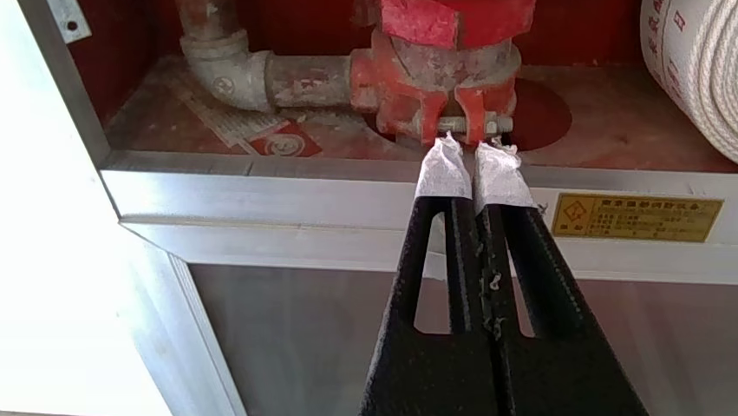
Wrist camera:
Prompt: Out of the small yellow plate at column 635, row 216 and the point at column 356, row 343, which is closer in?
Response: That's the small yellow plate at column 635, row 216.

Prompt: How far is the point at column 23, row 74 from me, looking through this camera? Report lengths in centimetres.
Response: About 30.0 centimeters from the camera.

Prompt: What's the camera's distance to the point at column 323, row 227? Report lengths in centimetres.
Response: 34.6 centimeters from the camera.

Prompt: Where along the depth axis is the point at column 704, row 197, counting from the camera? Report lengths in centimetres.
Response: Maybe 29.4 centimeters.

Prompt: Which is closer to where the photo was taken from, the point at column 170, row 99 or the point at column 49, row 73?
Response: The nearer one is the point at column 49, row 73.

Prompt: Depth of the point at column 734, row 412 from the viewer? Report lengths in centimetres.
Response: It's about 43.7 centimeters away.

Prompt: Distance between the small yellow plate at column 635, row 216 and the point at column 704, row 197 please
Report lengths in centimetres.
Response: Approximately 3.8 centimeters.

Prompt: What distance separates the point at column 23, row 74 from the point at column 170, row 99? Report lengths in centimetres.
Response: About 12.8 centimeters apart.

